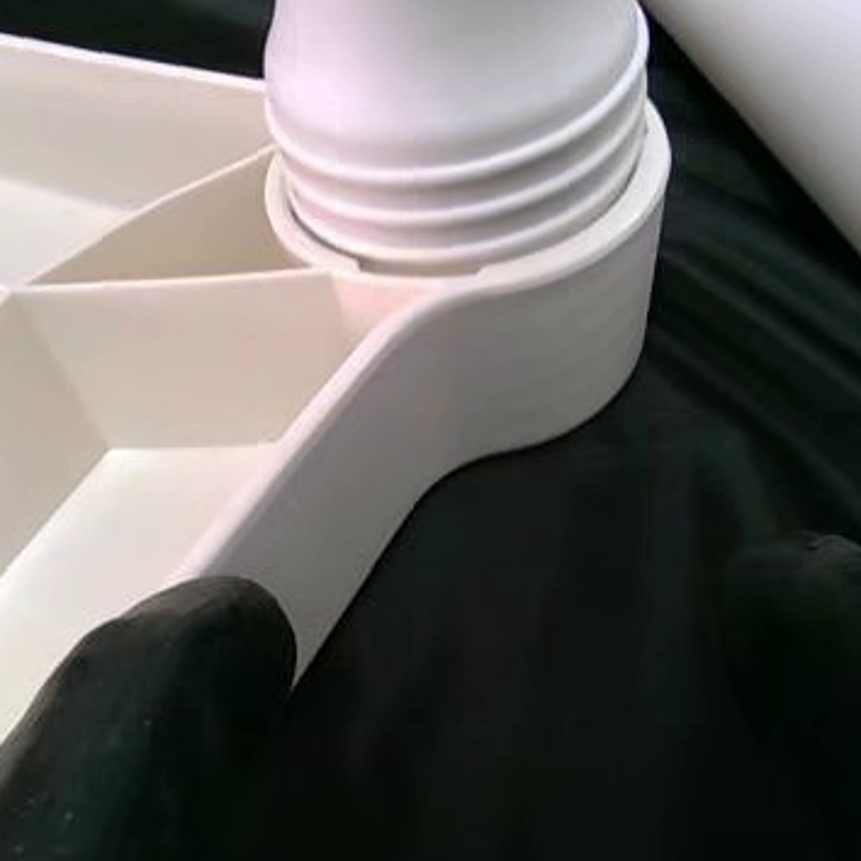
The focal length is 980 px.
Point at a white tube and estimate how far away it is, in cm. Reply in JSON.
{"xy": [453, 86], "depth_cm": 11.8}
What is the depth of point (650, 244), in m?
0.140
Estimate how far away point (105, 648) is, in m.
0.077
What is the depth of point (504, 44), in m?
0.117
